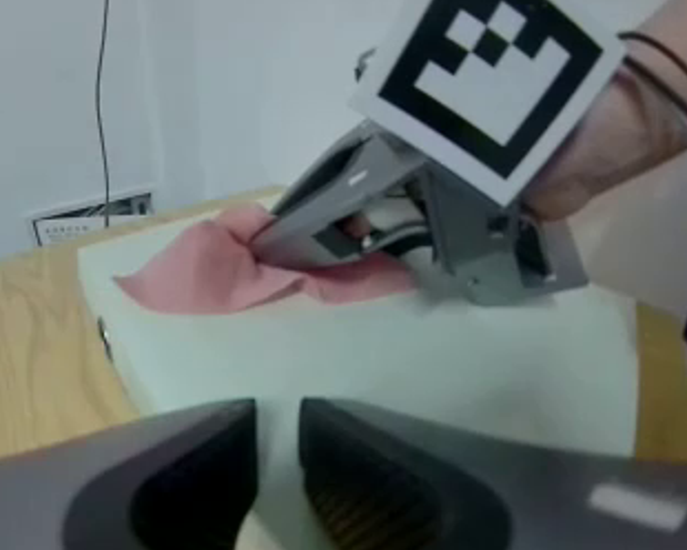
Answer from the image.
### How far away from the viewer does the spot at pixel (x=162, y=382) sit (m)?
About 0.128 m.

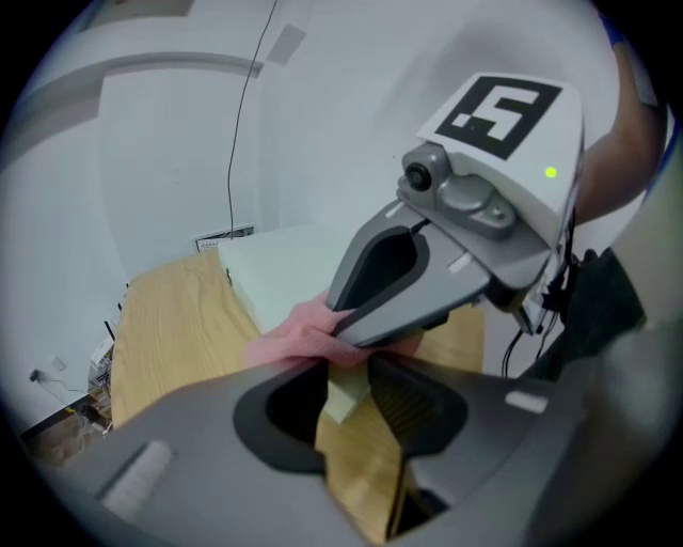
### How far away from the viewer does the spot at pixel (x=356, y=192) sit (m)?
About 0.459 m.

